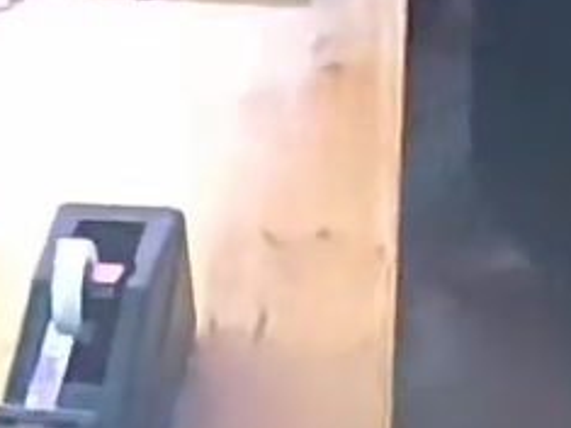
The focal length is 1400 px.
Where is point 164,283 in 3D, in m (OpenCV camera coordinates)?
(-0.050, 0.029, 0.580)

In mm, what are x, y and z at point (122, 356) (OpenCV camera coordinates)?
(-63, 55, 543)

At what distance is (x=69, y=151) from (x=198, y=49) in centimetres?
13.2

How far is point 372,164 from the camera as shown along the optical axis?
753 millimetres

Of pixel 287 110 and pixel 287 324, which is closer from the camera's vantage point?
pixel 287 324

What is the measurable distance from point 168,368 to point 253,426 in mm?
45

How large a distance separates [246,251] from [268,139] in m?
0.101

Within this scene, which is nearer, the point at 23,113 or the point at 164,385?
the point at 164,385

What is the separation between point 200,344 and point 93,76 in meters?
0.266

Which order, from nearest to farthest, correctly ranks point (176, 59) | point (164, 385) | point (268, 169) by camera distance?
point (164, 385) < point (268, 169) < point (176, 59)

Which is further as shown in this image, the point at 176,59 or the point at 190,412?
the point at 176,59

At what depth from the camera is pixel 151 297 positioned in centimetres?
56.8

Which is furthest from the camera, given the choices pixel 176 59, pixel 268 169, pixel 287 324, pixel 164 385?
pixel 176 59

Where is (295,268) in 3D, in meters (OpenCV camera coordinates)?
(0.004, 0.026, 0.683)

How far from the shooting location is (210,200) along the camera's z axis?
73.1 centimetres

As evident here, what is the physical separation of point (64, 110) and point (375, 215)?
20.5 cm

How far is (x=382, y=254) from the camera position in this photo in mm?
690

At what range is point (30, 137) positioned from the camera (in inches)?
30.96

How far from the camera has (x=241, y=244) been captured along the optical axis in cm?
69.9

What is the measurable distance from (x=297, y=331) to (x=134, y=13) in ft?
1.141

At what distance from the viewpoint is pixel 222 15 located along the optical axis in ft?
2.974

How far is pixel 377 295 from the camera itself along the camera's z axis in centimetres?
66.0

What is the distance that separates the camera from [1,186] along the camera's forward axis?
2.447 feet
